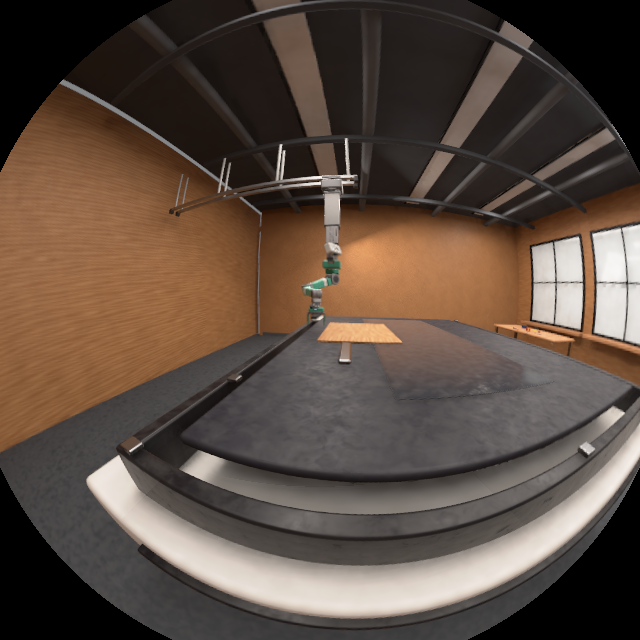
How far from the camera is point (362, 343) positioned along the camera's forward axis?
1187mm

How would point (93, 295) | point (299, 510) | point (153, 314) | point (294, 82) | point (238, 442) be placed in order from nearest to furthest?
point (299, 510) < point (238, 442) < point (294, 82) < point (93, 295) < point (153, 314)

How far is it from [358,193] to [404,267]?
218.1 cm

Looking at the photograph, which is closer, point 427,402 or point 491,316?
point 427,402

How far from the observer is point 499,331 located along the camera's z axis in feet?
15.637

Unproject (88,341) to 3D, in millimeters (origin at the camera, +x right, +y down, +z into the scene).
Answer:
(-2543, 236, 1316)

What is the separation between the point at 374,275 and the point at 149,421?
5272 millimetres

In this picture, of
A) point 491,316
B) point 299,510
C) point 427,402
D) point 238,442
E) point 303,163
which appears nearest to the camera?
point 299,510

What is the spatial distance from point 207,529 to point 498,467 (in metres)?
0.736

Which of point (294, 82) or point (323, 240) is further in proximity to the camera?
point (323, 240)

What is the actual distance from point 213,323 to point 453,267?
236.48 inches

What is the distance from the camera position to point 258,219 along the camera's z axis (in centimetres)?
563.1

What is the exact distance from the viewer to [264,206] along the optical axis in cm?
511.4

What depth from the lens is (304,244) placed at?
5.347 m

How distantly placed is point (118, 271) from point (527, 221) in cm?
890.2

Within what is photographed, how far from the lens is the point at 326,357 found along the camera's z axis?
93.4cm

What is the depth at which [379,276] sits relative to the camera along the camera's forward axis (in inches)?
203.47

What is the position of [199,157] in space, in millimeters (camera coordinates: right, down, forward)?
(-2069, -2791, 2469)

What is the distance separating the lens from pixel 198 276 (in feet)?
11.084

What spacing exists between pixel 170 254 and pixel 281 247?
3.244 meters

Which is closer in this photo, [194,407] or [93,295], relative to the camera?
[194,407]

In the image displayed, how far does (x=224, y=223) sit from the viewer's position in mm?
3988

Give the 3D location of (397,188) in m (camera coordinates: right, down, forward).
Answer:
(1.722, -2.922, 3.876)
